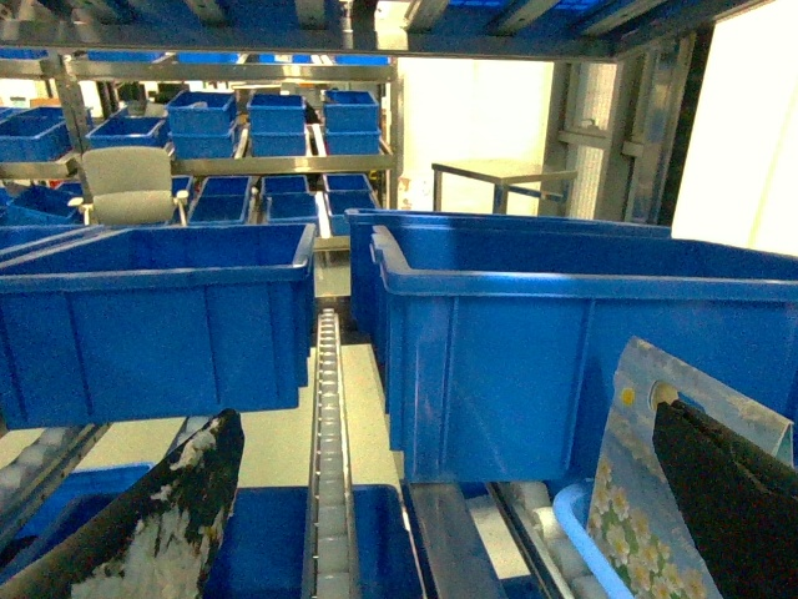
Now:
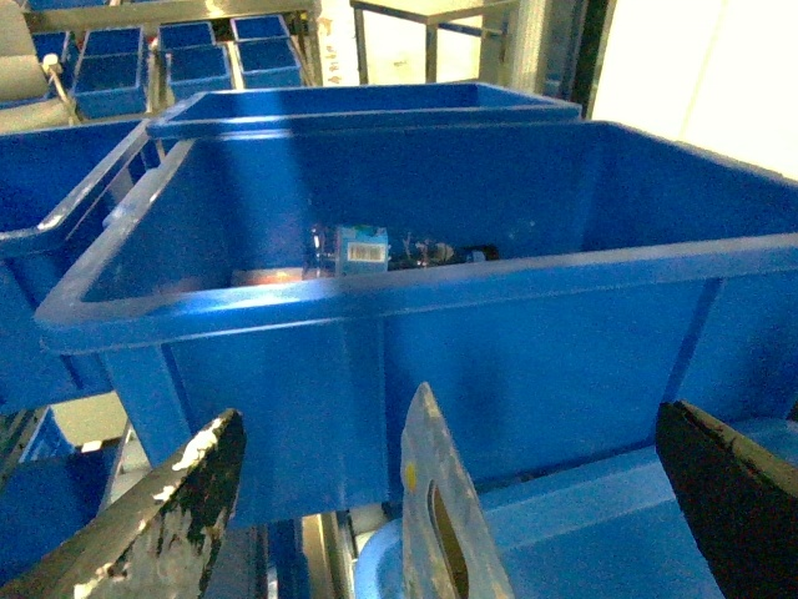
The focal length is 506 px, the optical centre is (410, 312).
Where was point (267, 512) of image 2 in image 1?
[471, 468]
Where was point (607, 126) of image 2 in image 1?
[694, 242]
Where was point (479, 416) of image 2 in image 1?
hidden
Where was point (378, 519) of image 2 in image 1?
[548, 497]
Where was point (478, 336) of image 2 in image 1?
[652, 327]
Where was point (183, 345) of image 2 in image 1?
[468, 303]
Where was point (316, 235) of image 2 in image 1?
hidden
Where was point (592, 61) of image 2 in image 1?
[672, 201]
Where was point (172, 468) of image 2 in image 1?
on the gripper
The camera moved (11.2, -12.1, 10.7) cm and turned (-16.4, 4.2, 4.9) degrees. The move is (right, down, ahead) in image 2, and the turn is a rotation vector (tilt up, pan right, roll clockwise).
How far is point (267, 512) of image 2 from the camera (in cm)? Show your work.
Same point in image 1: (471, 468)
Lens distortion: small
Without the rotation = (471, 468) rotated by (16.4, -4.2, -4.9) degrees = (438, 314)
Parallax in y = 314 - 512 = -198 px
Pixels from centre = 314 - 312 = 2 px
Depth = (focal length * move down - pixels from centre * move ahead) / parallax = (506 * (-12.1) - 2 * 10.7) / (-198) = (-6122.6 - 21.4) / (-198) = -6144 / (-198) = 31.0 cm
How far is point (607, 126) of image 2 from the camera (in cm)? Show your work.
Same point in image 1: (694, 242)
Lens distortion: small
Without the rotation = (694, 242) rotated by (16.4, -4.2, -4.9) degrees = (656, 65)
Parallax in y = 65 - 126 = -61 px
Pixels from centre = 65 - 312 = -247 px
Depth = (focal length * move down - pixels from centre * move ahead) / parallax = (506 * (-12.1) - (-247) * 10.7) / (-61) = (-6122.6 - (-2642.9)) / (-61) = -3479.7 / (-61) = 57.0 cm
